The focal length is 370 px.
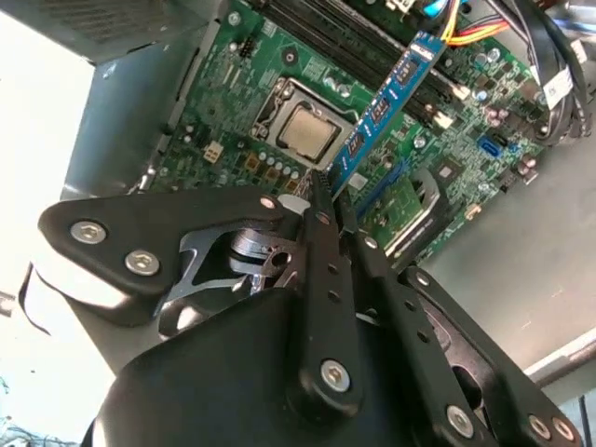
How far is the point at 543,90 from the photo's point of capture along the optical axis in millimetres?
183

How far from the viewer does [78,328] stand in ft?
0.229

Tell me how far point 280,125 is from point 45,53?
0.168 m

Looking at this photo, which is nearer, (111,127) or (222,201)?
(222,201)

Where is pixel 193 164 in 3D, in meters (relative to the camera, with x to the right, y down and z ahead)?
(-0.085, -0.046, 0.302)

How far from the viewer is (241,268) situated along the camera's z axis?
0.115 metres

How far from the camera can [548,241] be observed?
241 millimetres

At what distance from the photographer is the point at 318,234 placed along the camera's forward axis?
0.371 ft

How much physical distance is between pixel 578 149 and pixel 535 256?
0.261ft

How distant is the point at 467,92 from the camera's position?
0.777 ft

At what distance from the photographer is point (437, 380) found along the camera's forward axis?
0.075 m

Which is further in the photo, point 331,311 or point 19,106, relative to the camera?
point 19,106

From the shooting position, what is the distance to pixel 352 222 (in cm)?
14.0

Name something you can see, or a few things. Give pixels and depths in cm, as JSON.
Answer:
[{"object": "green motherboard", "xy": [234, 103], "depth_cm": 27.3}, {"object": "ram", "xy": [386, 103], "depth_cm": 14.8}]

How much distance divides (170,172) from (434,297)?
0.252 meters

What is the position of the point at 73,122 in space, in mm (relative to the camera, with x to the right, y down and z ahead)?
(-85, -37, 139)

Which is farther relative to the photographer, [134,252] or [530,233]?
[530,233]

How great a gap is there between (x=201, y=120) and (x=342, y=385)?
0.255 meters
